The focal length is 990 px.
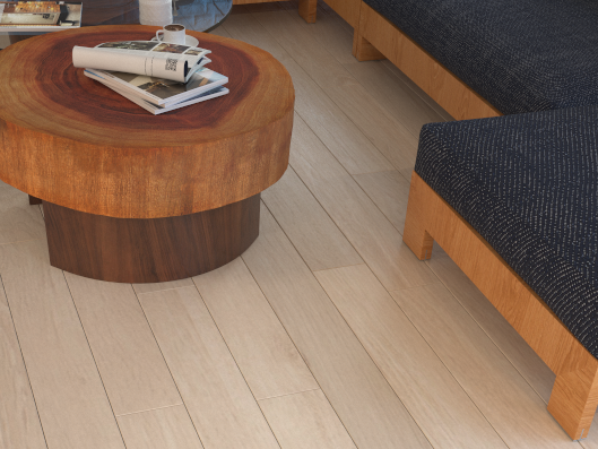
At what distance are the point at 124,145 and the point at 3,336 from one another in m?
0.60

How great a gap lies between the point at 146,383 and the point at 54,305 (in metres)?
0.45

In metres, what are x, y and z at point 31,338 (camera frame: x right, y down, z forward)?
(-0.72, 0.30, 2.63)

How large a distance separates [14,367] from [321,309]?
866mm

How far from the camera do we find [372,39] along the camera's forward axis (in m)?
4.32

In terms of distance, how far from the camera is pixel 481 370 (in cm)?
261

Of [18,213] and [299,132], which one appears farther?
[299,132]

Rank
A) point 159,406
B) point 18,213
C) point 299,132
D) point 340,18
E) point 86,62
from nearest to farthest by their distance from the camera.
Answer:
point 159,406
point 86,62
point 18,213
point 299,132
point 340,18

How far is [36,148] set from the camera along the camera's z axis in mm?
2705

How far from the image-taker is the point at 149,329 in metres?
2.70

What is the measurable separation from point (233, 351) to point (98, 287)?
49 cm

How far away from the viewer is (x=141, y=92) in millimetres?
2802

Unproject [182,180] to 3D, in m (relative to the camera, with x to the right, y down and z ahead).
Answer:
(-0.31, -0.11, 2.69)

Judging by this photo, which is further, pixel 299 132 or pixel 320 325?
pixel 299 132

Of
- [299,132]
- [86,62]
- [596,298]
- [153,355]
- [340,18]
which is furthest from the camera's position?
[340,18]

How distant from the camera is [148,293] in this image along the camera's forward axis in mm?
2850

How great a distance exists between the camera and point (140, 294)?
9.33 ft

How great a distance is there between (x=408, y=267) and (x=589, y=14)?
49.9 inches

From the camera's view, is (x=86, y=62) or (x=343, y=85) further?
(x=343, y=85)

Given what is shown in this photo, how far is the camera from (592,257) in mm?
2358

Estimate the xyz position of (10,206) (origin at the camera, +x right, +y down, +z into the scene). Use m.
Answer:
(-0.93, -0.06, 3.25)

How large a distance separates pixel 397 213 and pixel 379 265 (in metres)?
0.34

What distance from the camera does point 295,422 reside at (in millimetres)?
2385
